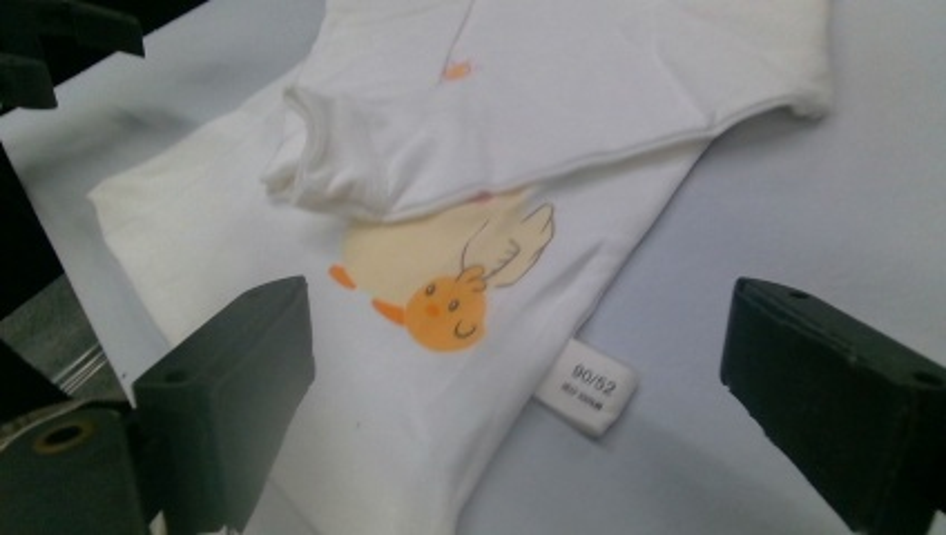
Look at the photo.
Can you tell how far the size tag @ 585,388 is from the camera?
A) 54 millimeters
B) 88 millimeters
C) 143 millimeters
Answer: C)
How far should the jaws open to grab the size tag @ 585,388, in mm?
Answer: 22 millimeters
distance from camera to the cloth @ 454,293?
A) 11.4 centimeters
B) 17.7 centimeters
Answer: B)
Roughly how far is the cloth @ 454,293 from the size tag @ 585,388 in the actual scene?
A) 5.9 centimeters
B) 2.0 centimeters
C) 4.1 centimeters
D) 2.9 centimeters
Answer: A)
